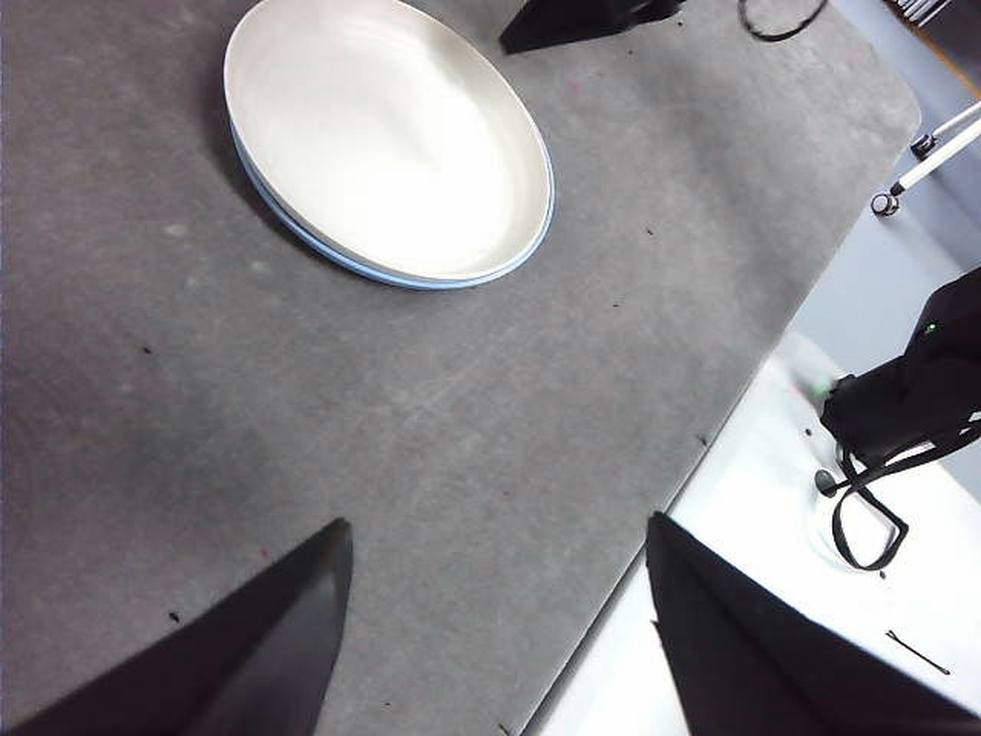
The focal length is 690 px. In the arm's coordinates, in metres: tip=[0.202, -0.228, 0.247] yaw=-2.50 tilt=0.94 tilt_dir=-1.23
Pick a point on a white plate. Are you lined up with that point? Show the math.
White plate: pixel (385, 140)
Spot straight below the gripper: (312, 679)
Offset right in the image ≈ 0.001 m
Offset up in the image ≈ 0.310 m
Image right, in the arm's axes = (cos(yaw), sin(yaw)) = (cos(-2.50), sin(-2.50)) = (-0.801, -0.598)
Image up, in the arm's axes = (-sin(yaw), cos(yaw)) = (0.598, -0.801)
Move = offset right × image right + offset up × image up = 0.001 × (-0.801, -0.598) + 0.310 × (0.598, -0.801) = (0.185, -0.249) m
Target = tip + move = (0.202, -0.228) + (0.185, -0.249) = (0.387, -0.477) m
Distance to move = √(0.185² + (-0.249)²) = 0.310 m
Lined up (within 0.02 m)? 0.310 ≥ 0.02, so no
